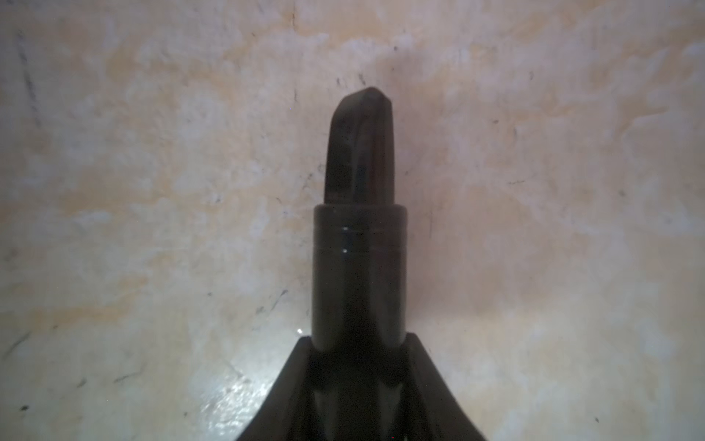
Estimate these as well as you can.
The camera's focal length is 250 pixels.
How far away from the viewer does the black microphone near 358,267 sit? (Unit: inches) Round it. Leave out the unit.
3
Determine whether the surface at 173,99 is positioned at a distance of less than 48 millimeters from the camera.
No.
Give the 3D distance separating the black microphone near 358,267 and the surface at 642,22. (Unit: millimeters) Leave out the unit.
181
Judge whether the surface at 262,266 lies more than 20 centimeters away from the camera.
No.
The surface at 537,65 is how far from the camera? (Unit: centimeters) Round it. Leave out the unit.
12
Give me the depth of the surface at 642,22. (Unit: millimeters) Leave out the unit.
121
